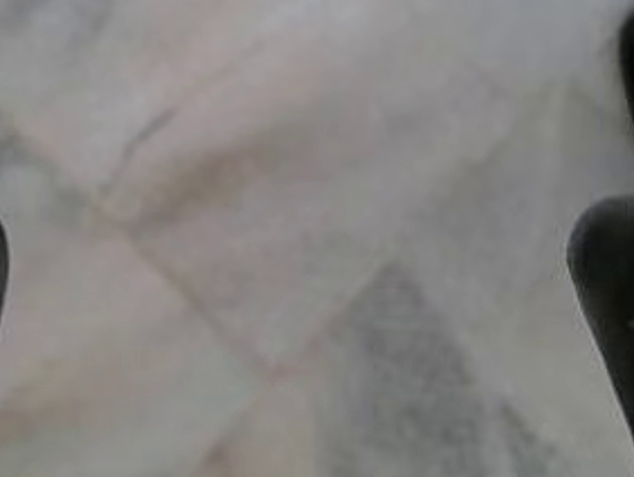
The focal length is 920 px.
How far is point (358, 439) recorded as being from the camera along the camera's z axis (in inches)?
28.81

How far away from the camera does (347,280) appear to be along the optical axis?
702mm

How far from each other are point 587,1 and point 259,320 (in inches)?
13.17

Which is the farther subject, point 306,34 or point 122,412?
point 122,412

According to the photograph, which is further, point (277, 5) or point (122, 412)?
point (122, 412)

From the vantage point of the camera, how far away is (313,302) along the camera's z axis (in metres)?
0.71

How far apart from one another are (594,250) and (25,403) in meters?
0.74

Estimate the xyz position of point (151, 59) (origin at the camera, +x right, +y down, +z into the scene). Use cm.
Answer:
(-12.7, -13.7, 68.5)

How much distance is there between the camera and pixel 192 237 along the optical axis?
71.4 centimetres

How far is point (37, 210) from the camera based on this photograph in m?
0.73

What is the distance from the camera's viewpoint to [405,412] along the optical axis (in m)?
0.72

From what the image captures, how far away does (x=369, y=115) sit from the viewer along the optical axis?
670 millimetres

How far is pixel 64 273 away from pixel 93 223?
0.05 metres

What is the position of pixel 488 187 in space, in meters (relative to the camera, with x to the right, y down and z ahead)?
(0.122, -0.037, 0.670)

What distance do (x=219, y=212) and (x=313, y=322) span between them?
112mm

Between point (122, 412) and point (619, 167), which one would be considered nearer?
point (619, 167)

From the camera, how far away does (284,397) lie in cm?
73.3

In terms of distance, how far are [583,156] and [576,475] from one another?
239mm

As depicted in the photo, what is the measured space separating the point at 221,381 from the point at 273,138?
20.1cm

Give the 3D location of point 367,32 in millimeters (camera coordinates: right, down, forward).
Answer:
(36, -148, 655)

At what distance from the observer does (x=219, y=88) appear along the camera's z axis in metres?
0.68
